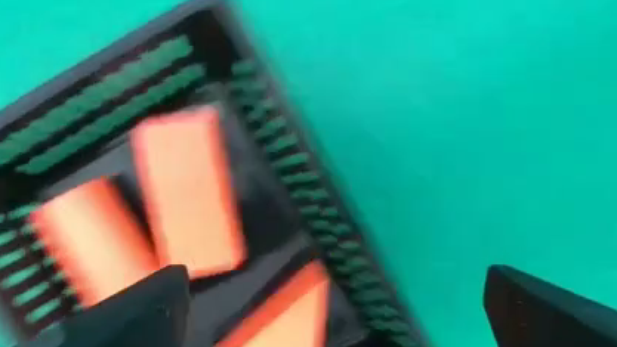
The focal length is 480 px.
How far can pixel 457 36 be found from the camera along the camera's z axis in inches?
8.25

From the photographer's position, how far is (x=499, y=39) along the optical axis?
0.21 m

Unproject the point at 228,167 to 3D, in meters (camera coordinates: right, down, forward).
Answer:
(-0.033, -0.002, 0.198)

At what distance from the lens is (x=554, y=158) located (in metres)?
0.22

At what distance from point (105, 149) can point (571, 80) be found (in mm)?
201

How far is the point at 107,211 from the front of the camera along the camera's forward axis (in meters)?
0.17

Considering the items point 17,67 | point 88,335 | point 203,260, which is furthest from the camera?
point 17,67

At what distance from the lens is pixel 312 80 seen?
203mm

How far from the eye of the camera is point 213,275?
197mm

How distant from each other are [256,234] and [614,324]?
143 millimetres

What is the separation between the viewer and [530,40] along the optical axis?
213 mm

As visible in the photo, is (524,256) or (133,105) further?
(524,256)

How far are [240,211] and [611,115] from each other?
0.558 feet

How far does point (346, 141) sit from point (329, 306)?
0.07 m

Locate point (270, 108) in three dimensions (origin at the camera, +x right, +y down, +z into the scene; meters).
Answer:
(-0.012, -0.020, 0.154)

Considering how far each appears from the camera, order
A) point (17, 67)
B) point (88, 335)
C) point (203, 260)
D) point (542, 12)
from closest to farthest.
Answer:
point (88, 335), point (203, 260), point (17, 67), point (542, 12)

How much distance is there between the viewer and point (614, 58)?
0.22 m

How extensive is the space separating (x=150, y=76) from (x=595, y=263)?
208mm

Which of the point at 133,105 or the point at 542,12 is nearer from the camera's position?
the point at 133,105

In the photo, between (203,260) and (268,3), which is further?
(268,3)

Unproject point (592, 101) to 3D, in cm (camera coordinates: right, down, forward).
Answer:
(12.6, -3.2, 21.8)

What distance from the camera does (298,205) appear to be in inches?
7.64

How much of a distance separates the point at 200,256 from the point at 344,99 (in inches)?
3.48
